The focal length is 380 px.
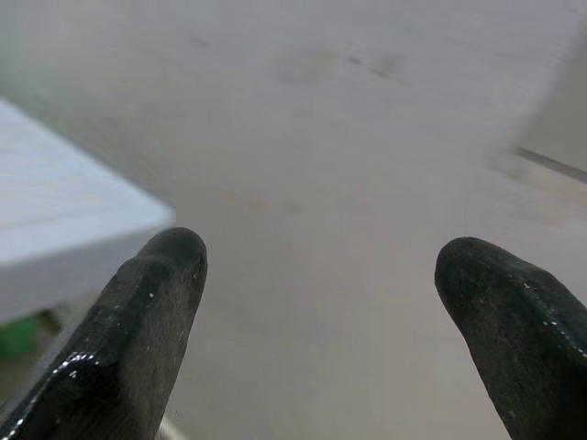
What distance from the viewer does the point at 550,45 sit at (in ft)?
0.919

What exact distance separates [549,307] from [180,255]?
0.242 ft

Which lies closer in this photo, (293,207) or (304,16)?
(304,16)

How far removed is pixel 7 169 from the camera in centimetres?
28.7

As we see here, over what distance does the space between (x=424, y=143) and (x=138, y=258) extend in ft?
1.042

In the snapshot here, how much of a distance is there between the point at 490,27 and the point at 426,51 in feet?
0.166

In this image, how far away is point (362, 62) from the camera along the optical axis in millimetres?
358

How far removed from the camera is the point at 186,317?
8.7 cm

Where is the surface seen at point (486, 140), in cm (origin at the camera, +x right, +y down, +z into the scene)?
(16.3, -6.8, 31.8)

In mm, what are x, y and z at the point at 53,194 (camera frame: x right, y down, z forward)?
(-179, -19, 273)

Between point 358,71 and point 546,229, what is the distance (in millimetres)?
220

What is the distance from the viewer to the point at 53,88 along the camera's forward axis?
2.786 ft

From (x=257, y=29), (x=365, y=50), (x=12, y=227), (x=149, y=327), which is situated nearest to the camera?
(x=149, y=327)

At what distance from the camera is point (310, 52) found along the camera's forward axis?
15.06 inches

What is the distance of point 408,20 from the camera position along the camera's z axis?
32.7cm

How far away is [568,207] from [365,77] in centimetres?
20.8

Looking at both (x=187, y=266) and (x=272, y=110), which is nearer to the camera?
(x=187, y=266)

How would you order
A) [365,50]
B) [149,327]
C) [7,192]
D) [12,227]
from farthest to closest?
1. [365,50]
2. [7,192]
3. [12,227]
4. [149,327]

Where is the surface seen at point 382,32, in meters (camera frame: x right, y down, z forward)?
(0.079, -0.173, 0.341)

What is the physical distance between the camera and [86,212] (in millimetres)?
266

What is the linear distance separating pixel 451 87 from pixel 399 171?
8.7cm

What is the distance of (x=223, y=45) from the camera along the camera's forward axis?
1.433 ft

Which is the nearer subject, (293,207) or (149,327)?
(149,327)
